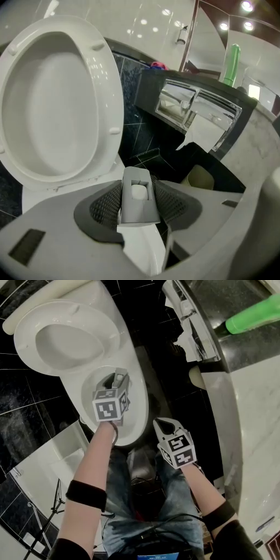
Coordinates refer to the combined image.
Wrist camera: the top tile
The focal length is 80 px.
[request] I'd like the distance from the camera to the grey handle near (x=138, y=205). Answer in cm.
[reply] The camera is 7.8 cm from the grey handle near (x=138, y=205).
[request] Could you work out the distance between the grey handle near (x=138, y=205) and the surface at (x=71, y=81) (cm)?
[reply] It comes to 25.5 cm.
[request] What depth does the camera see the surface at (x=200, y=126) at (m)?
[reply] Its depth is about 0.229 m.
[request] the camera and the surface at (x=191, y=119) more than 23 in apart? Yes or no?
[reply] no
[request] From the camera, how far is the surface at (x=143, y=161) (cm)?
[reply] 90.8 cm, roughly.
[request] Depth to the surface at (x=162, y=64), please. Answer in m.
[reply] The camera is 0.337 m from the surface at (x=162, y=64).
